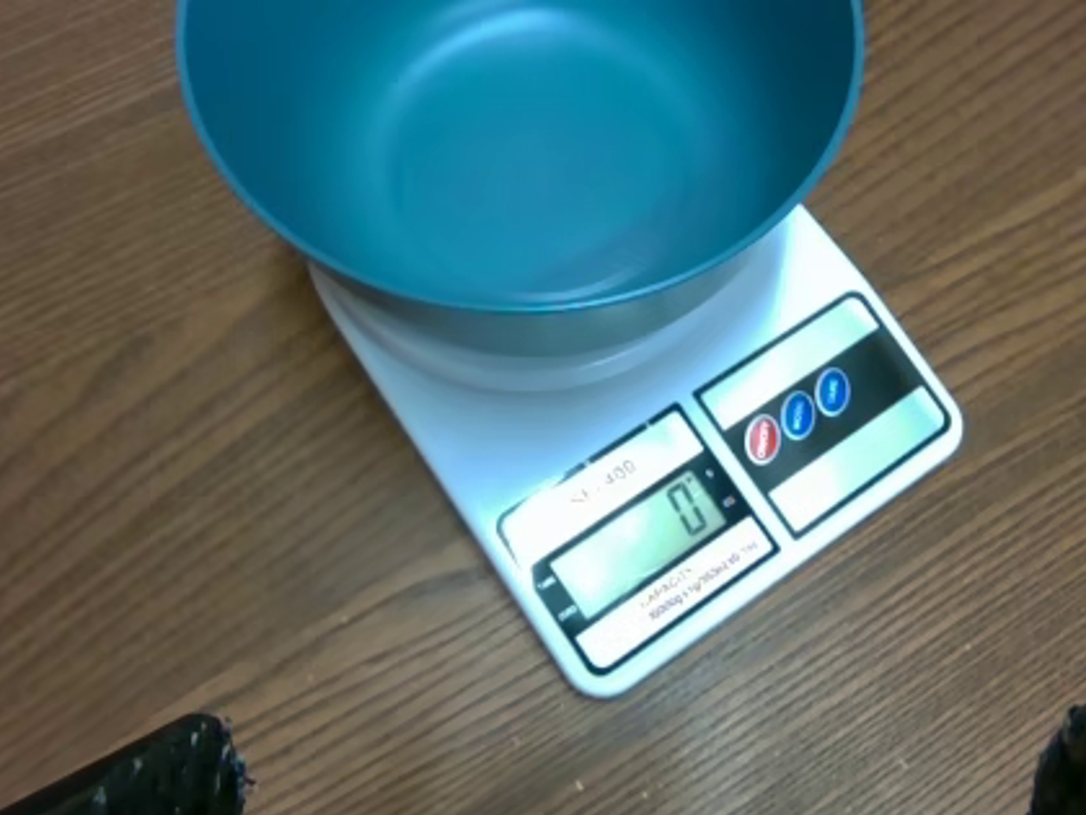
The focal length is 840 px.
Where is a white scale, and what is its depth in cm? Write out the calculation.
Position in the image: (655, 467)
Opposite edges: (451, 494), (832, 240)
Size in pixels = √((832 - 451)² + (494 - 240)²) = 458 px
Actual size ≈ 15.0 cm
Depth = focal length · actual size / size in pixels = 840 · 15.0 / 458 = 27.5 cm
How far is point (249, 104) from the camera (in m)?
0.215
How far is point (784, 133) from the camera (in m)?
0.239
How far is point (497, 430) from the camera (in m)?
0.255
